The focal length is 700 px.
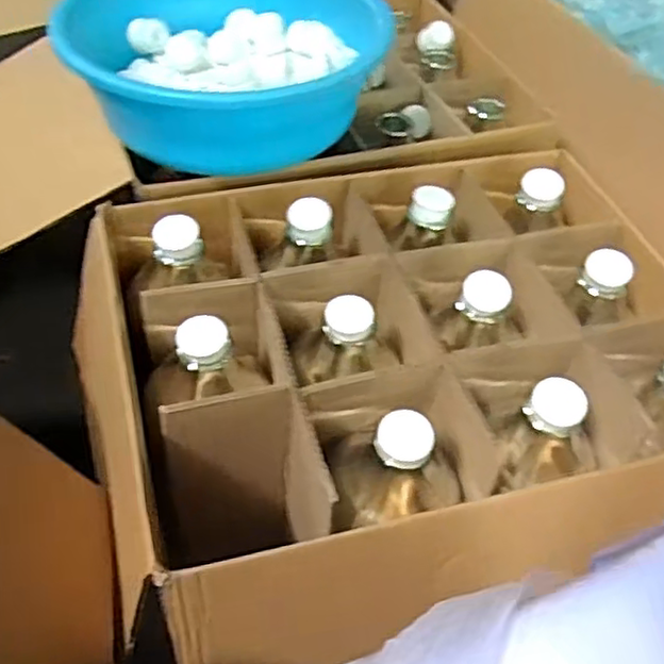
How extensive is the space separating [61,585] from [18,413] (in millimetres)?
550

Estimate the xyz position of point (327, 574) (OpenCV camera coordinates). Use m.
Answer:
(-0.004, 0.193, 0.560)

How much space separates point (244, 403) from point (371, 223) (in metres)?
0.31

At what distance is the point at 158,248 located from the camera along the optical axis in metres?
0.74

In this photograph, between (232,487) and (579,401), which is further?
(232,487)

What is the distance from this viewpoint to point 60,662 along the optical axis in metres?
0.57

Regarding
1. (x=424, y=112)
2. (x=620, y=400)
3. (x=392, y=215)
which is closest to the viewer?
(x=620, y=400)

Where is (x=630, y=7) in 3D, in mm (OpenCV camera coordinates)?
(419, -455, 1004)

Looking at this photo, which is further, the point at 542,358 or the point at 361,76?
the point at 361,76

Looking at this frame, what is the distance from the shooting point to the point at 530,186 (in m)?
0.84

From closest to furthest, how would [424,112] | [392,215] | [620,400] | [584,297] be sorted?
[620,400] < [584,297] < [392,215] < [424,112]

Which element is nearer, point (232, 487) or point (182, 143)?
point (232, 487)

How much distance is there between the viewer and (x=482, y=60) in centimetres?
107.6

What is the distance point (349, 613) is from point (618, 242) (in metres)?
0.52

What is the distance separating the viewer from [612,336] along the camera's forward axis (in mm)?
774

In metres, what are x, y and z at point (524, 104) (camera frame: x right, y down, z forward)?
(0.280, -0.332, 1.040)

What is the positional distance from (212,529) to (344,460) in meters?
0.21

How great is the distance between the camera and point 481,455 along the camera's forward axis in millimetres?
629

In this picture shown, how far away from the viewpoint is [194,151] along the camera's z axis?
2.699ft

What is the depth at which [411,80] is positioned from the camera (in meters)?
1.04

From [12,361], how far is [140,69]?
18.85 inches

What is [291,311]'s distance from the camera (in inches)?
29.68

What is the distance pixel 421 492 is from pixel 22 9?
3.908ft
